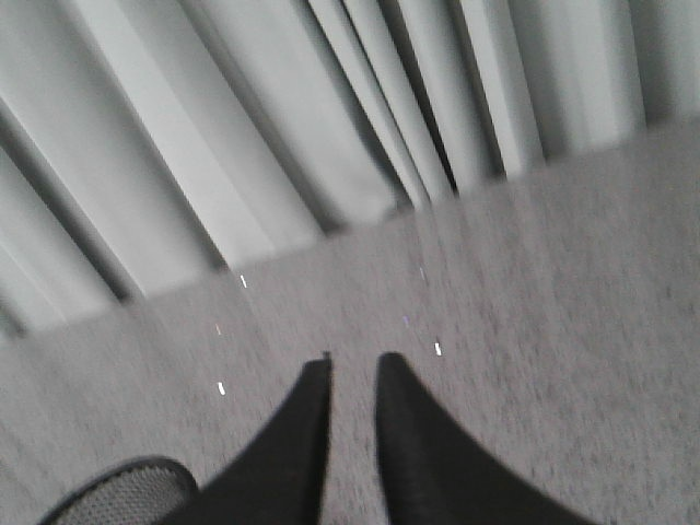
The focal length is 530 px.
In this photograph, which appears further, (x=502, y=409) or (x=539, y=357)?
(x=539, y=357)

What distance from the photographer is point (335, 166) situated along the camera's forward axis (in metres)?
0.652

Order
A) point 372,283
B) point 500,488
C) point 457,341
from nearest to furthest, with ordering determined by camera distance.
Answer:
point 500,488, point 457,341, point 372,283

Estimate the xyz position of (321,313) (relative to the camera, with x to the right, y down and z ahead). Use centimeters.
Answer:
(-3.1, 5.9, 50.6)

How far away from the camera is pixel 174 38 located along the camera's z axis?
553 mm

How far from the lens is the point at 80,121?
598mm

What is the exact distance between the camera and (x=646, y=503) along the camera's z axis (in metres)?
0.254

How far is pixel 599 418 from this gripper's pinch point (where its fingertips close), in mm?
238

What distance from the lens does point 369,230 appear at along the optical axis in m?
0.617

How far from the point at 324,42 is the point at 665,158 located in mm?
363

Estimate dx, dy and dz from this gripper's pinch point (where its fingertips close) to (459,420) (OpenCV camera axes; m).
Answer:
(0.065, 0.074, 0.219)

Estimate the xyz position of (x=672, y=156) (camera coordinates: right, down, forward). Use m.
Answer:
(0.306, -0.091, 0.520)

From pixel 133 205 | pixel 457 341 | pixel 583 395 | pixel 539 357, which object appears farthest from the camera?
pixel 133 205

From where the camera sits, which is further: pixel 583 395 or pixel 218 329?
pixel 218 329

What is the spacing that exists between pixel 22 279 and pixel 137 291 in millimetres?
142

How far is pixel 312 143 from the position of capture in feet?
2.092

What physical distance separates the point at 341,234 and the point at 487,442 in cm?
35.7

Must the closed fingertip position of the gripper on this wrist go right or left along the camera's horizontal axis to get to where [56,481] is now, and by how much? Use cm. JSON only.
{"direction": "left", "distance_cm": 24.0}

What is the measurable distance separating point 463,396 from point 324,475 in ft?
0.911

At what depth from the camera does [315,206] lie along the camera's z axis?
2.208 ft

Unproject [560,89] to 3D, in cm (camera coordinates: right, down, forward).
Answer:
(23.0, -18.1, 60.2)

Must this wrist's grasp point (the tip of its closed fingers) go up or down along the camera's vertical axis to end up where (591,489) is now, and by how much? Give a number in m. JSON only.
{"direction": "down", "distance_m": 0.087}

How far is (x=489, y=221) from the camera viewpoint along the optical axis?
0.537 meters

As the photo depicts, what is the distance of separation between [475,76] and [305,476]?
0.589 metres

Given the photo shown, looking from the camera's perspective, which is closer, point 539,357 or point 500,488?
point 500,488

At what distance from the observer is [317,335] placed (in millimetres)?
476
